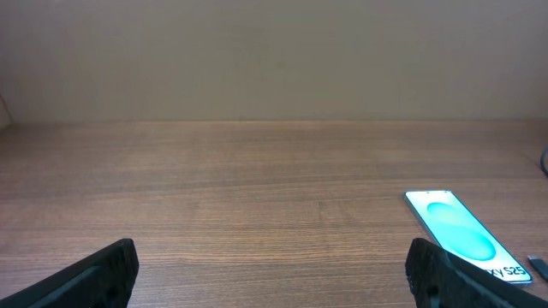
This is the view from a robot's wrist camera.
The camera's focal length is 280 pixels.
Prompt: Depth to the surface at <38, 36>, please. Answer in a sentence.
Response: The distance from the camera to the surface at <38, 36> is 53.1 cm.

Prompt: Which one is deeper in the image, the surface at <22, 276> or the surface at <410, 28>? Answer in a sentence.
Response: Looking at the surface at <410, 28> and the surface at <22, 276>, the one further back is the surface at <410, 28>.

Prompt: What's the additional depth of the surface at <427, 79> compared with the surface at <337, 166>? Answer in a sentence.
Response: The extra depth of the surface at <427, 79> over the surface at <337, 166> is 13.4 cm.

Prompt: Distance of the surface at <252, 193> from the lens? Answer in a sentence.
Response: The depth at the surface at <252, 193> is 40.1 cm.

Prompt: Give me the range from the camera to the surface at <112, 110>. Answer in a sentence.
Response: The estimated depth of the surface at <112, 110> from the camera is 61.2 cm.

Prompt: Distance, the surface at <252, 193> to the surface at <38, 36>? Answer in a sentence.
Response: The segment joining the surface at <252, 193> and the surface at <38, 36> has a length of 52.8 cm.

